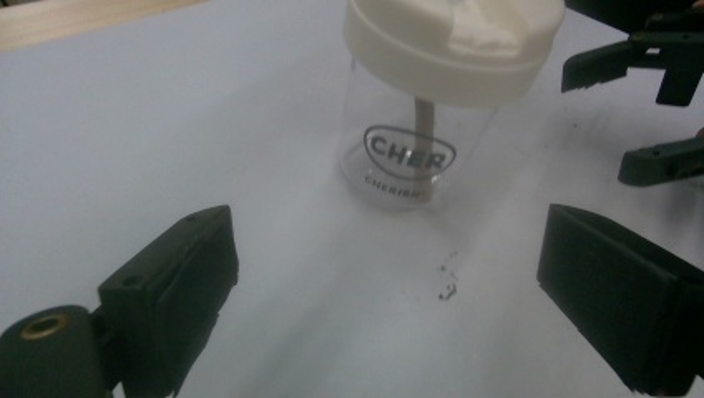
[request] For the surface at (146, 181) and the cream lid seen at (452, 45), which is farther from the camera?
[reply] surface at (146, 181)
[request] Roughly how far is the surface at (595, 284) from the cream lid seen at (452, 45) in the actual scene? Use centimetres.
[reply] 8.2
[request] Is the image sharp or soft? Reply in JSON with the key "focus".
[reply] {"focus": "soft"}
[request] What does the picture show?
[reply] A clear cup with a cream lid and dark printed lettering stands on a pale surface, with dark gripper fingers in the foreground and another dark mechanical part at the upper right.
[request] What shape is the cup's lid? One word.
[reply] Round
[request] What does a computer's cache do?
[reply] It keeps frequently used data close at hand so it can be accessed faster.
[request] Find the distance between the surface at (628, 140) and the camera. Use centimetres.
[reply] 29.1
